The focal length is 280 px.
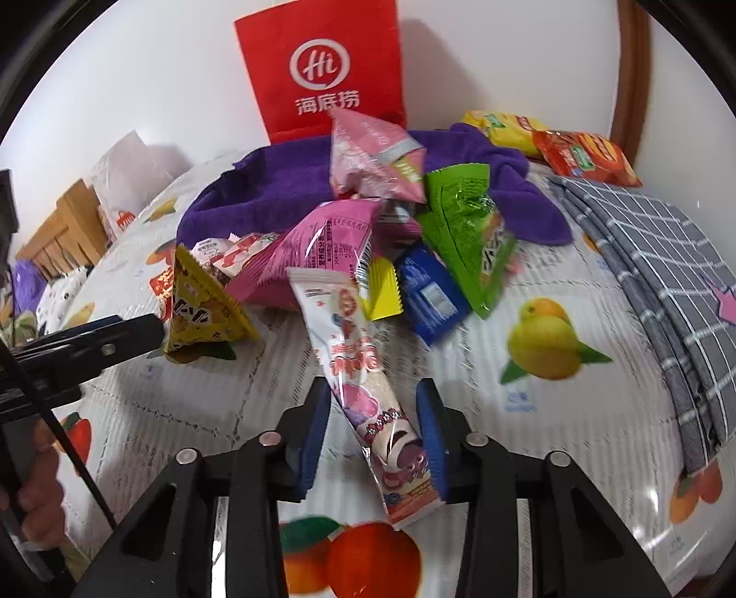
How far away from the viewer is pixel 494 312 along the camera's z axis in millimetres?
171

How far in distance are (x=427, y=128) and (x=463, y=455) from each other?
0.555 metres

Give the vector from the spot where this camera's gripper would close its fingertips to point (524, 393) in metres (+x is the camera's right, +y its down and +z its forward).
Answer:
(0.080, 0.006, 0.004)

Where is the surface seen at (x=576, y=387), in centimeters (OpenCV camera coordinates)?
(11.7, 4.2, 13.0)

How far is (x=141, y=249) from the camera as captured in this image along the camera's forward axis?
0.289 metres

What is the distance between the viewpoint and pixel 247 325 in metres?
0.164

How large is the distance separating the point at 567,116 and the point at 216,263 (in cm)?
65.7

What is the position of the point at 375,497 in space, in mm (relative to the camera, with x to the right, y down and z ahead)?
(1, 83, 110)

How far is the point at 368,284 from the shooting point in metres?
0.142

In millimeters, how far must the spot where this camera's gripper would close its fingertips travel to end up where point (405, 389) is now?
20

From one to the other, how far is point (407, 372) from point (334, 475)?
2.61 inches

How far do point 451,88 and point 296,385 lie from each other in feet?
1.777

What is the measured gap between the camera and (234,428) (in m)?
0.134

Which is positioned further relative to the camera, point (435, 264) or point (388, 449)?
point (435, 264)

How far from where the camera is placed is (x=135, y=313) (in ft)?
0.678

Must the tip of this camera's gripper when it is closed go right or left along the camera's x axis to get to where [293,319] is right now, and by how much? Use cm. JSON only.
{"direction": "left", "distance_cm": 5.4}

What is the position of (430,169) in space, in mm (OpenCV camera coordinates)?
(69, -178, 312)

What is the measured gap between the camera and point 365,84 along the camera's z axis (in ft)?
1.003

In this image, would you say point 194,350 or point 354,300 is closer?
point 354,300

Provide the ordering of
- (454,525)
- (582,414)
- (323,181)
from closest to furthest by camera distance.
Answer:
(454,525), (582,414), (323,181)

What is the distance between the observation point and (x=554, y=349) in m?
0.148

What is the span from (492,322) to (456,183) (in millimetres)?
86

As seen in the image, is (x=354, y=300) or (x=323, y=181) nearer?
(x=354, y=300)

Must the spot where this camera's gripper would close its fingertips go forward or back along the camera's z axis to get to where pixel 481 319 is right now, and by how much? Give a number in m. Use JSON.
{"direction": "forward", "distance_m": 0.039}

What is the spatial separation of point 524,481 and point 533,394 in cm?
8.4

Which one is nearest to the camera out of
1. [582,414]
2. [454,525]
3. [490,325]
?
[454,525]

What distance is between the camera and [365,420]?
0.341 feet
